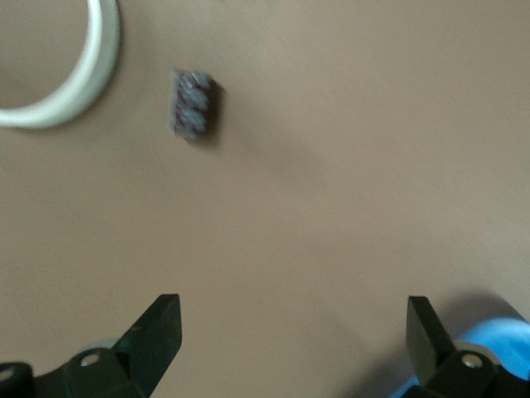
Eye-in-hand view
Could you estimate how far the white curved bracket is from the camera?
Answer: About 306 mm.
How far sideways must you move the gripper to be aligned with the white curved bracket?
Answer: 178 mm left.
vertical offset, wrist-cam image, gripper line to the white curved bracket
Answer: 118 mm up.
